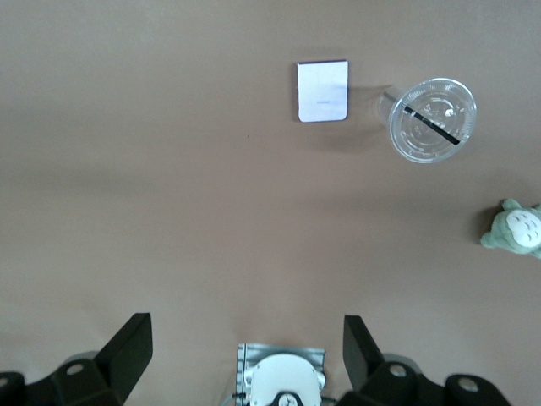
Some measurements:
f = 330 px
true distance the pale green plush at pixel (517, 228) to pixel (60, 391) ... 62.7 centimeters.
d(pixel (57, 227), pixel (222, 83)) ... 41.9 centimeters.
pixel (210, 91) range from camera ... 50.6 centimeters.
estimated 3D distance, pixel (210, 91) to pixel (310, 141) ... 17.6 centimeters.
